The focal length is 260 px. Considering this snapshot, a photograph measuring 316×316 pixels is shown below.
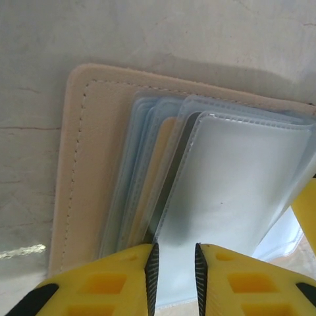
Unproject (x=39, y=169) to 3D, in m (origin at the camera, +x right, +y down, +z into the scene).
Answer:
(-0.031, 0.003, 0.070)

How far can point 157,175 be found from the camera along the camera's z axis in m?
0.083

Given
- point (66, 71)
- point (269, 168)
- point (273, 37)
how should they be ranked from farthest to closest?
1. point (269, 168)
2. point (273, 37)
3. point (66, 71)

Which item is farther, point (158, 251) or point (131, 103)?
point (158, 251)

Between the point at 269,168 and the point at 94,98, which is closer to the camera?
the point at 94,98

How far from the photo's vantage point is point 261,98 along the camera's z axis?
0.091 meters

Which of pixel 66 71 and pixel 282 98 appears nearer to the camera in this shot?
pixel 66 71

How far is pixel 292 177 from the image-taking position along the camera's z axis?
11.7 centimetres

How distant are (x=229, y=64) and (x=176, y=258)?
7.7 cm

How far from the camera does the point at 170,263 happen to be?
106mm

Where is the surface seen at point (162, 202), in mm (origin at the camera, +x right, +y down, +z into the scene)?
(2, 15, 88)

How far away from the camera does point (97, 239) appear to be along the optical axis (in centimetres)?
9.1

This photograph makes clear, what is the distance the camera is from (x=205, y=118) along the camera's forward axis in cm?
7.9

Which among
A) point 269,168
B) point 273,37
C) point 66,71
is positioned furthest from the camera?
point 269,168

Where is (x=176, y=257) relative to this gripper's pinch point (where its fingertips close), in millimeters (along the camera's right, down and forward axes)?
(1, 6, 13)

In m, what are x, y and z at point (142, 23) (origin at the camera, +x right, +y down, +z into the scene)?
(-0.004, -0.032, 0.062)

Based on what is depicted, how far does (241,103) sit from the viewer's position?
0.088m

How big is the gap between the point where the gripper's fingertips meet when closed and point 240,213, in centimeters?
3.6

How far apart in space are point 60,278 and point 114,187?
0.029 metres

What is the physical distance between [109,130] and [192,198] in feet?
0.128

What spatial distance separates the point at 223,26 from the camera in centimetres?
7.2

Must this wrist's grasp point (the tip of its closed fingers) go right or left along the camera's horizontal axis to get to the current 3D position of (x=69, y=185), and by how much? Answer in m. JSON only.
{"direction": "left", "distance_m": 0.032}

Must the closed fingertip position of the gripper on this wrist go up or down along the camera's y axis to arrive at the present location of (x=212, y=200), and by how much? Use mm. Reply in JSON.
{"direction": "up", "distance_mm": 19}

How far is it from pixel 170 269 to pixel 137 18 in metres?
0.094

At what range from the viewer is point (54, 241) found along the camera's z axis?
0.084 meters

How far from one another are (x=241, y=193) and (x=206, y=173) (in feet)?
0.080
